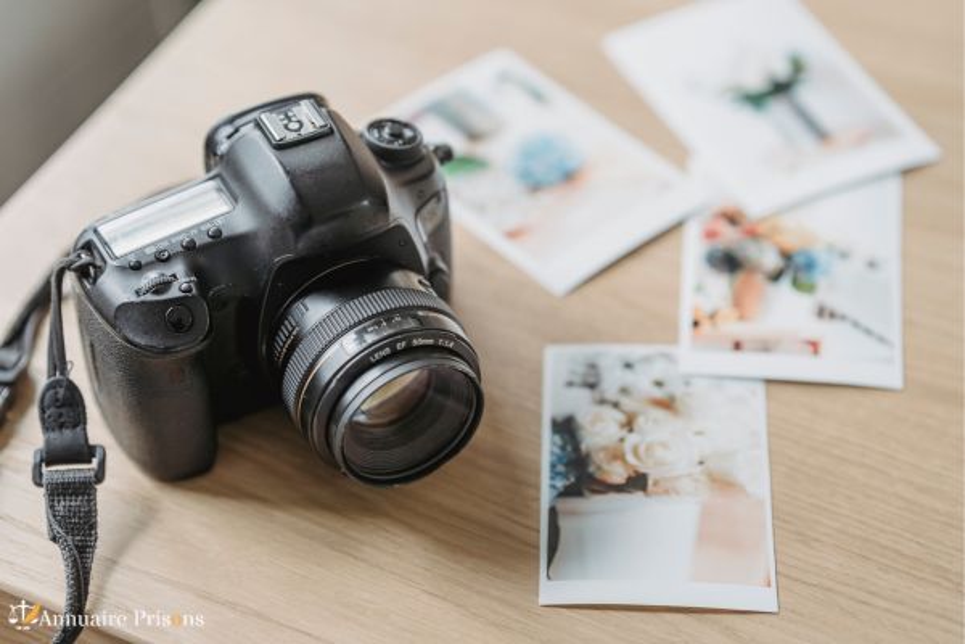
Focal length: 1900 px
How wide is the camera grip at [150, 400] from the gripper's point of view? Looks like 41 millimetres.
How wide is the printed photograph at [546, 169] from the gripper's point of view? Looks like 73 millimetres.
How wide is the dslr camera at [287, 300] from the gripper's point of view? Looks like 132 millimetres.
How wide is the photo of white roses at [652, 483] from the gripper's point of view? Looks like 95 millimetres.
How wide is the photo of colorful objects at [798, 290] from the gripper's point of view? Looks like 93 millimetres.
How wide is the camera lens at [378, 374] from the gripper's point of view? Looks like 78 millimetres.
